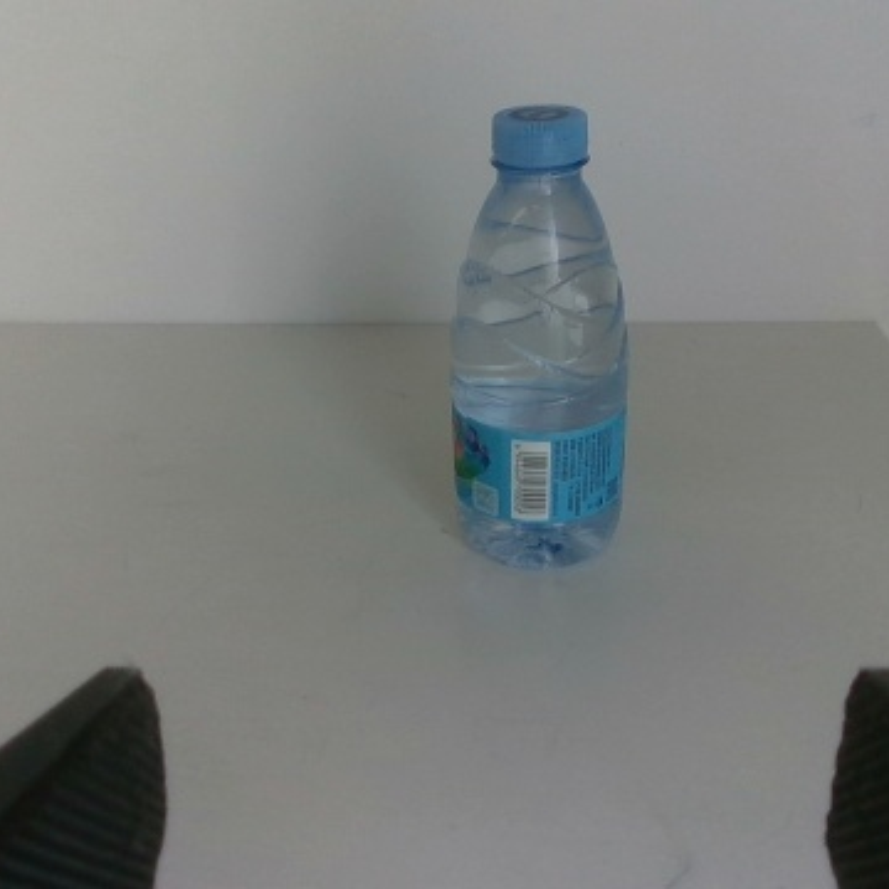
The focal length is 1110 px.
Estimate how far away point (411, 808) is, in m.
0.317
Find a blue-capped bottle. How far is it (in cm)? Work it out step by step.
Position in the image: (539, 307)
Edge pixels: (453, 337), (626, 337)
Span in pixels = 626 − 453 = 173 px
True span ≈ 5.9 cm
Depth = focal length × true span ÷ span in pixels = 1110 × 5.9 ÷ 173 = 37.9 cm
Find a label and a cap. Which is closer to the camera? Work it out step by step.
Label: at (534, 477), depth ≈ 38.6 cm
Cap: at (539, 132), depth ≈ 34.7 cm
Depths: 34.7 < 38.6
Answer: cap
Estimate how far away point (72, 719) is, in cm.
10.1
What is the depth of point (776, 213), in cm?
58.6
